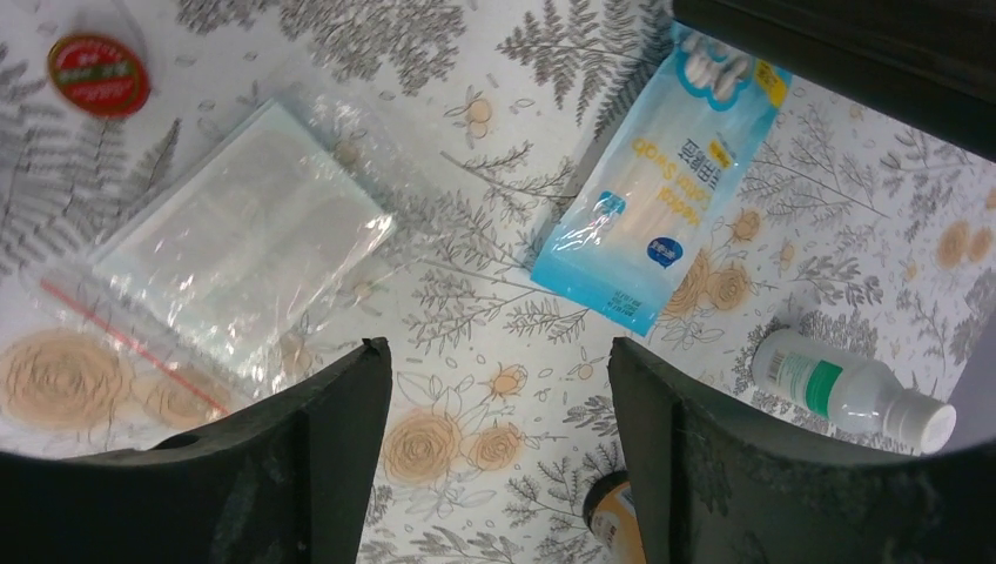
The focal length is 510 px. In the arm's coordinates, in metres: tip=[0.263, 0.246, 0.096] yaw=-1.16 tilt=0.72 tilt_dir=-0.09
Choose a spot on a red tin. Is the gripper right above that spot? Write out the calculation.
Red tin: at (99, 73)
Spot straight below the gripper: (423, 280)
Offset right in the image ≈ -0.107 m
Offset up in the image ≈ 0.083 m
Image right, in the arm's axes = (cos(yaw), sin(yaw)) = (cos(-1.16), sin(-1.16)) = (0.399, -0.917)
Image up, in the arm's axes = (-sin(yaw), cos(yaw)) = (0.917, 0.399)
Move = offset right * image right + offset up * image up = -0.107 * (0.399, -0.917) + 0.083 * (0.917, 0.399) = (0.033, 0.131) m
Target = tip + move = (0.263, 0.246) + (0.033, 0.131) = (0.296, 0.377) m
Length of the move = sqrt(0.033^2 + 0.131^2) = 0.135 m
Lined up (within 0.02 m)? 0.135 >= 0.02, so no
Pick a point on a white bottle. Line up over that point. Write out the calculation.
White bottle: at (850, 388)
Spot straight below the gripper: (423, 280)
Offset right in the image ≈ 0.229 m
Offset up in the image ≈ -0.073 m
Image right, in the arm's axes = (cos(yaw), sin(yaw)) = (cos(-1.16), sin(-1.16)) = (0.399, -0.917)
Image up, in the arm's axes = (-sin(yaw), cos(yaw)) = (0.917, 0.399)
Move = offset right * image right + offset up * image up = 0.229 * (0.399, -0.917) + (-0.073) * (0.917, 0.399) = (0.024, -0.239) m
Target = tip + move = (0.263, 0.246) + (0.024, -0.239) = (0.287, 0.007) m
Length of the move = sqrt(0.024^2 + (-0.239)^2) = 0.240 m
Lined up already (within 0.02 m)? 0.240 >= 0.02, so no
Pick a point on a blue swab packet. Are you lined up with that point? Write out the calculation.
Blue swab packet: at (658, 222)
Spot straight below the gripper: (423, 280)
Offset right in the image ≈ 0.124 m
Offset up in the image ≈ 0.020 m
Image right, in the arm's axes = (cos(yaw), sin(yaw)) = (cos(-1.16), sin(-1.16)) = (0.399, -0.917)
Image up, in the arm's axes = (-sin(yaw), cos(yaw)) = (0.917, 0.399)
Move = offset right * image right + offset up * image up = 0.124 * (0.399, -0.917) + 0.020 * (0.917, 0.399) = (0.068, -0.106) m
Target = tip + move = (0.263, 0.246) + (0.068, -0.106) = (0.331, 0.140) m
Length of the move = sqrt(0.068^2 + (-0.106)^2) = 0.126 m
Lined up (within 0.02 m)? 0.126 >= 0.02, so no
